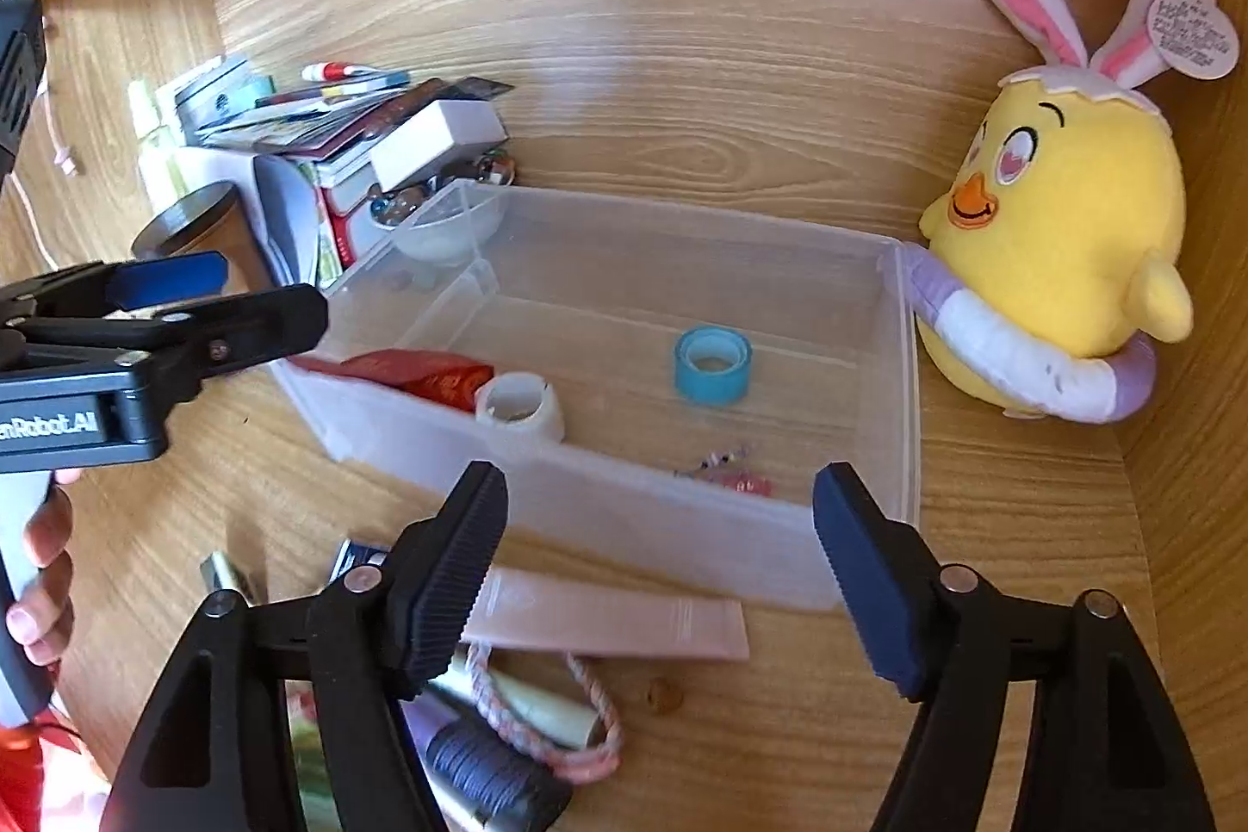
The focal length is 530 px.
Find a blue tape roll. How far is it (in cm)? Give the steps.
Location: (711, 360)
Endpoints: (713, 326), (713, 405)
Size in pixels = 405 - 326 = 79 px
Physical size ≈ 4.0 cm
Depth = focal length × physical size / size in pixels = 530 × 4.0 / 79 = 26.8 cm
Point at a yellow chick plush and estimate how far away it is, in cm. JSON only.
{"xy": [1042, 278], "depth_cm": 17.3}
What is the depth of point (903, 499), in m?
0.136
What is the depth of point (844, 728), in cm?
14.3
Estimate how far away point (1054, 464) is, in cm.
21.5
